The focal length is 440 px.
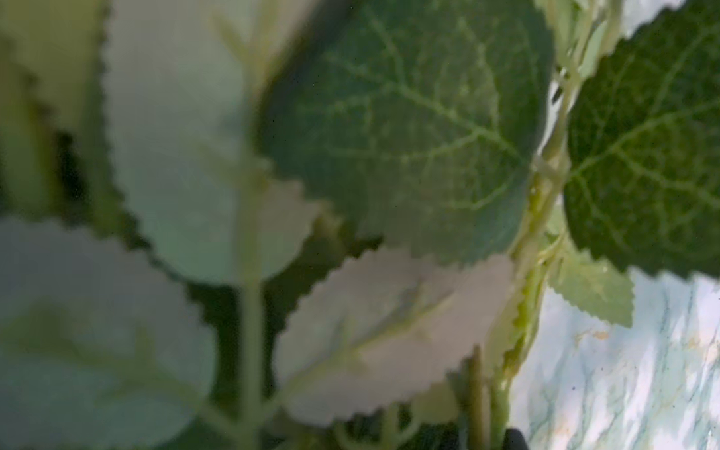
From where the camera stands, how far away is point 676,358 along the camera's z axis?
0.199m

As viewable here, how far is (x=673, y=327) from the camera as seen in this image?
0.638ft

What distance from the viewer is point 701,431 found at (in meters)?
0.222

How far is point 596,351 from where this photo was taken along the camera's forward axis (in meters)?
0.158

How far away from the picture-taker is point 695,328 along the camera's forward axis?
0.211 meters

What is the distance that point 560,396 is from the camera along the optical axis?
14.7 cm

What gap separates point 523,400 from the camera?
0.446 feet
